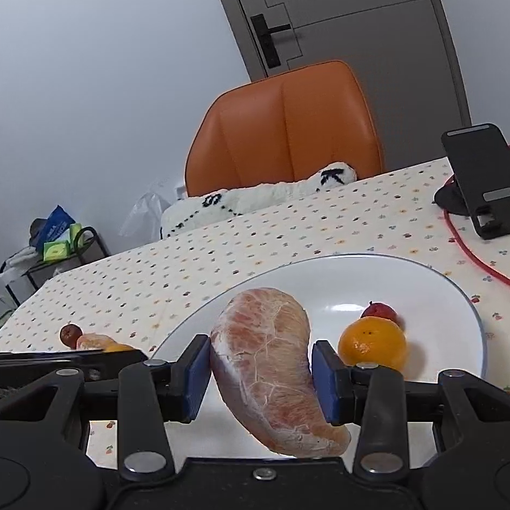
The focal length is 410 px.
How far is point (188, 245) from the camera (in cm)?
53.9
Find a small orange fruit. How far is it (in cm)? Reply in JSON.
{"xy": [371, 340], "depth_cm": 21.1}
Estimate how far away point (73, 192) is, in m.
1.905
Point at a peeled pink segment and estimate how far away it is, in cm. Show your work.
Position in the image: (259, 337)
Edges: (222, 398), (308, 367)
Apparent size = sqrt((308 - 222)^2 + (398 - 367)^2) = 91 px
True size ≈ 2.9 cm
Distance from the camera = focal length * true size / apparent size = 410 * 2.9 / 91 = 13.1 cm
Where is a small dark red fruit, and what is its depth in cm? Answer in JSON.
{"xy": [70, 332], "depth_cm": 38.8}
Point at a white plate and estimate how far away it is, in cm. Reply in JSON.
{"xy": [335, 289], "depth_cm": 28.9}
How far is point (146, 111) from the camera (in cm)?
170.2
